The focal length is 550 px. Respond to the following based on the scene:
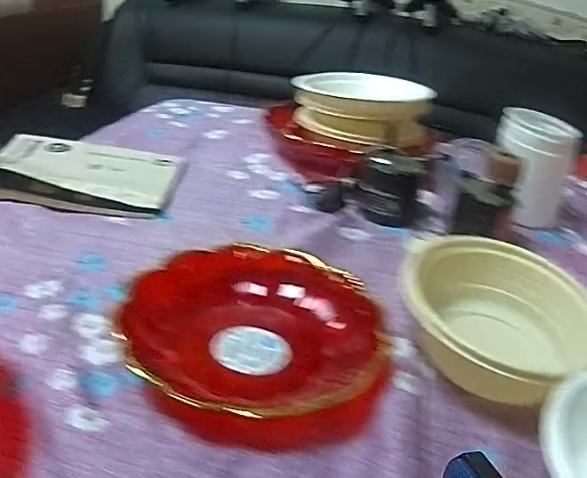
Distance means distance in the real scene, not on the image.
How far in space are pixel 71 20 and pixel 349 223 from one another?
4.994 ft

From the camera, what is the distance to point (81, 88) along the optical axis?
1575 mm

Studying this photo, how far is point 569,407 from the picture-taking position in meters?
0.249

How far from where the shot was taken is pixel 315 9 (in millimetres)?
1546

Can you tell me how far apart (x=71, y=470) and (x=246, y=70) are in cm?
142.7

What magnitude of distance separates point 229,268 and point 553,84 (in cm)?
135.1

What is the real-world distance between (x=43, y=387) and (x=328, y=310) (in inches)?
7.05

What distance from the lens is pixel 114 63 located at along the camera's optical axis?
1.575 m

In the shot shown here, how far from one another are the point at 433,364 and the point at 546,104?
1303mm

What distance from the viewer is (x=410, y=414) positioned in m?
0.289

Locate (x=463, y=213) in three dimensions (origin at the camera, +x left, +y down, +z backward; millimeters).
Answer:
(-148, -25, -462)

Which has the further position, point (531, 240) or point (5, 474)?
point (531, 240)

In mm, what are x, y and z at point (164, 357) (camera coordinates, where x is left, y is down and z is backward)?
(73, 67, -301)

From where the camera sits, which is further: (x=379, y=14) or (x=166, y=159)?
(x=379, y=14)

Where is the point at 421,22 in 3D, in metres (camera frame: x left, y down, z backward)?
(-0.382, -0.628, -1.482)

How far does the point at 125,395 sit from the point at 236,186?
0.296 metres

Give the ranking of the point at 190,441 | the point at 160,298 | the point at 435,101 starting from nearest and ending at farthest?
the point at 190,441 → the point at 160,298 → the point at 435,101

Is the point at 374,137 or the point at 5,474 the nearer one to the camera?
the point at 5,474

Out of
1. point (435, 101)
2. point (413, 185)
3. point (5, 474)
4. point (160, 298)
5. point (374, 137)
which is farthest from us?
point (435, 101)

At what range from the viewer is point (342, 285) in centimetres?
35.2

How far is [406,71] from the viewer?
4.728 feet

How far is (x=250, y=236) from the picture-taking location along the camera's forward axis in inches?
17.73

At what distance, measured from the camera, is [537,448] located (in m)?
0.277
